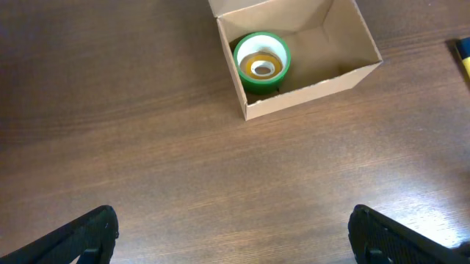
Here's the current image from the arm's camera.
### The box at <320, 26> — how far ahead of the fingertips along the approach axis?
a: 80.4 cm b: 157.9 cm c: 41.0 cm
c

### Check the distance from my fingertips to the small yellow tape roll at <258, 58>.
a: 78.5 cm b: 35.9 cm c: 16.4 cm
b

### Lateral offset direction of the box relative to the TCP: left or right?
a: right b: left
a

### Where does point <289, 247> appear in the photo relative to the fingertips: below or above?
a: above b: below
b

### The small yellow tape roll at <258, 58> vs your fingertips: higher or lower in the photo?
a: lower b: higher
b

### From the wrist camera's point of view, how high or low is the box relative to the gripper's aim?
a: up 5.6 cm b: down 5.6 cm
a

